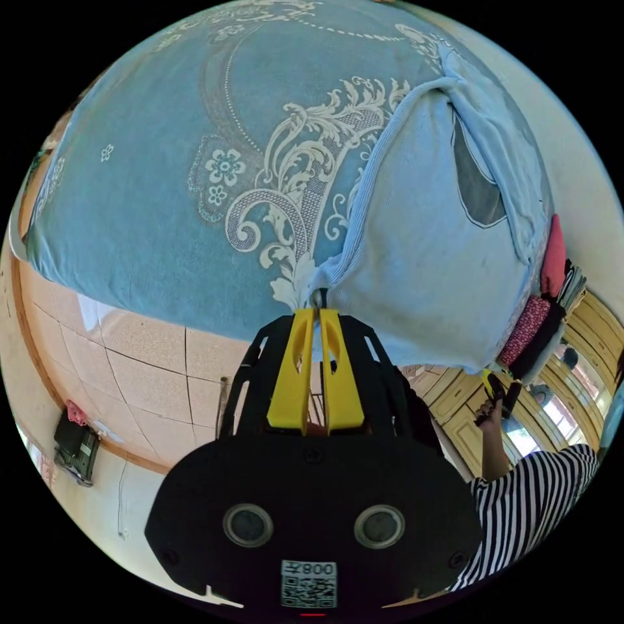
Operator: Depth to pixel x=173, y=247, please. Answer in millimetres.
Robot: Approximately 155 millimetres.
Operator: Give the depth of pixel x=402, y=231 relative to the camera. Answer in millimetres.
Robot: Approximately 218 millimetres.
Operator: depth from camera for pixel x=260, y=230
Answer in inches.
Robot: Approximately 6.9 inches.
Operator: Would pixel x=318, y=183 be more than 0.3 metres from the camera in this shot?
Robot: No.
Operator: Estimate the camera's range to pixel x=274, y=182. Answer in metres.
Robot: Approximately 0.154 metres.
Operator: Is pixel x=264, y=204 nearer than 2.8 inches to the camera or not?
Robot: No.
